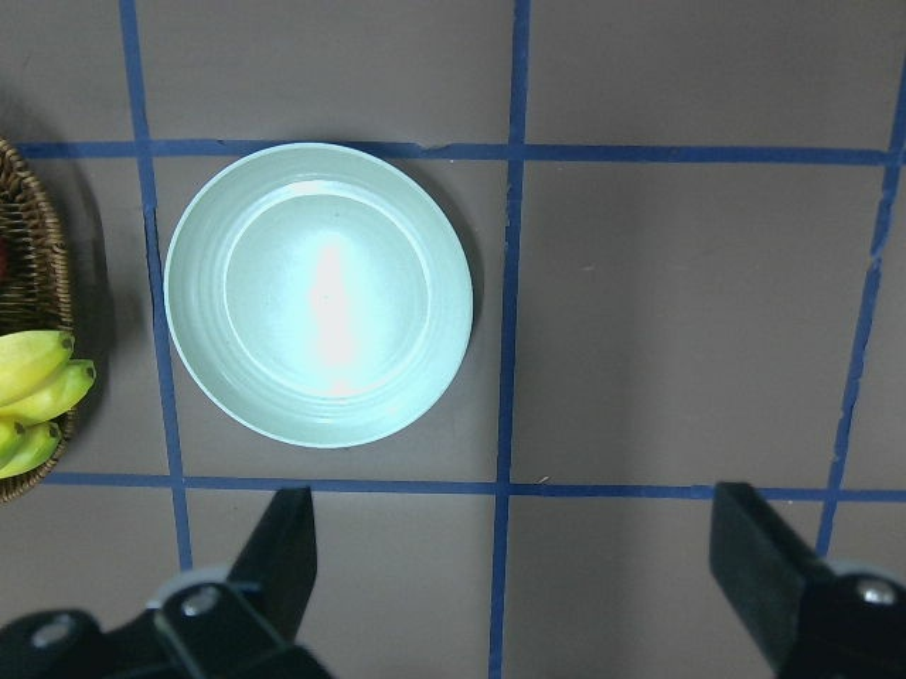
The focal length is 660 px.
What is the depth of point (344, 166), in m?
0.41
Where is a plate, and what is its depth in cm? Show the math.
Location: (319, 283)
Endpoints: (164, 295), (472, 295)
Apparent size = 472 − 164 = 308 px
Physical size ≈ 19.7 cm
Depth = focal length × physical size ÷ apparent size = 660 × 19.7 ÷ 308 = 42.2 cm
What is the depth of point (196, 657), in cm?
8.5
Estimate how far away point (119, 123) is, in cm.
41.8
